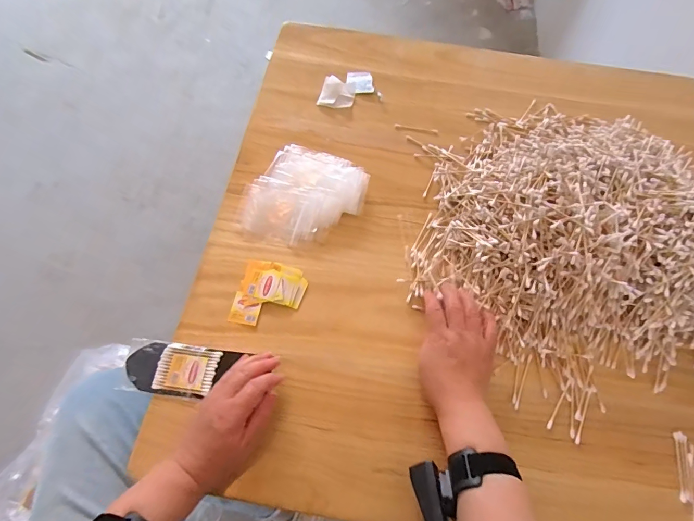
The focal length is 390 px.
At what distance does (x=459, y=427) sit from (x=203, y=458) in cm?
25.8

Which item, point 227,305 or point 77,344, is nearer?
point 227,305

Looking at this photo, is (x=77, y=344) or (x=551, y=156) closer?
(x=551, y=156)

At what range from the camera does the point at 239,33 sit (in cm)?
149.0

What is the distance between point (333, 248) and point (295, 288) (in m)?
0.080

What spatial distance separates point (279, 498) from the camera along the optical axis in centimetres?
43.4

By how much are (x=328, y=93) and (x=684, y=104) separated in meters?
0.616

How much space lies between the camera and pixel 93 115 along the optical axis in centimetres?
144.5

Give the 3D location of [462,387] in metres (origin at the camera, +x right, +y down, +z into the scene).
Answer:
(0.127, 0.140, 0.432)

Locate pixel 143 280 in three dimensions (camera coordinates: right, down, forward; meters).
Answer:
(-0.497, 0.049, 0.962)

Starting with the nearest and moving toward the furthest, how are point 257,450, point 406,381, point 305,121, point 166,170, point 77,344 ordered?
point 257,450
point 406,381
point 305,121
point 77,344
point 166,170

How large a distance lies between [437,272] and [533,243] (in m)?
0.125

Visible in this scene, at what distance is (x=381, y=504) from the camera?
0.427 meters

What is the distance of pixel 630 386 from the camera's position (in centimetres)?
48.8

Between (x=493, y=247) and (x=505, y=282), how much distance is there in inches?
1.91

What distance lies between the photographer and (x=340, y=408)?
0.471 meters

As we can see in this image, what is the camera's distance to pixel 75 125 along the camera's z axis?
4.713 feet

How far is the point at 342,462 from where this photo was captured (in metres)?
0.448

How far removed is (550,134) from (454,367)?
420 millimetres

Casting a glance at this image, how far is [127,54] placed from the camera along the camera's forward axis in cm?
149.6

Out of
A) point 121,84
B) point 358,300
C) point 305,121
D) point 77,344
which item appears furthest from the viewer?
point 121,84

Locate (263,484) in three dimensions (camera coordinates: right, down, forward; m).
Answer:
(-0.093, 0.250, 0.438)
